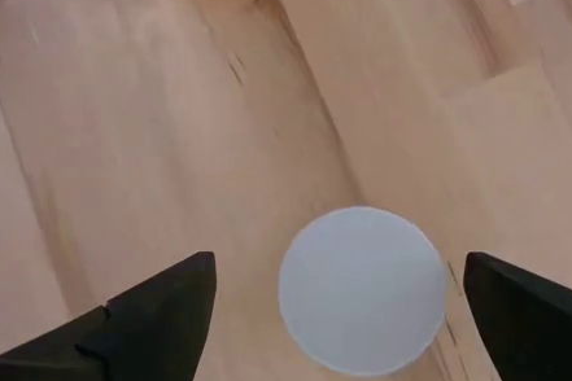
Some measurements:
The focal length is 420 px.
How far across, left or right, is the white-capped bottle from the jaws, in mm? 5 right
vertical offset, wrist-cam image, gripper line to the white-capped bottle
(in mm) 6 down
